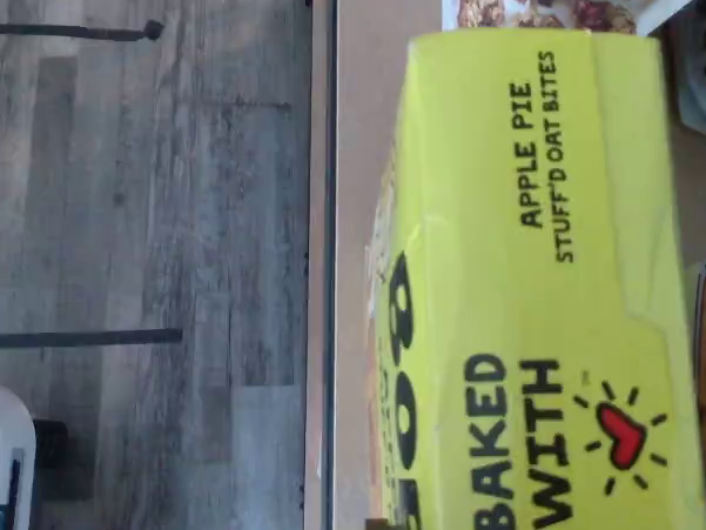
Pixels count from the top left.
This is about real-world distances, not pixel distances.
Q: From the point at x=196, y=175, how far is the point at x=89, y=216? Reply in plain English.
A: Straight-line distance, the point at x=196, y=175 to the point at x=89, y=216: 16.0 cm.
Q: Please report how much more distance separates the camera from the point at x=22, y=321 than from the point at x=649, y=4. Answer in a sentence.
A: Along the optical axis, the point at x=22, y=321 is offset behind the point at x=649, y=4 by 77.1 cm.
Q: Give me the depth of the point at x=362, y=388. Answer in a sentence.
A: In this image, the depth of the point at x=362, y=388 is roughly 26.9 cm.
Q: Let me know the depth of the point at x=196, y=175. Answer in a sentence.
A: Seen from the camera, the point at x=196, y=175 lies at a depth of 105.1 cm.
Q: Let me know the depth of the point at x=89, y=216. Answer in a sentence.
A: In this image, the depth of the point at x=89, y=216 is roughly 102.2 cm.
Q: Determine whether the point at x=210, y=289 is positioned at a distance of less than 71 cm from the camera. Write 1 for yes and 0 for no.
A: 0
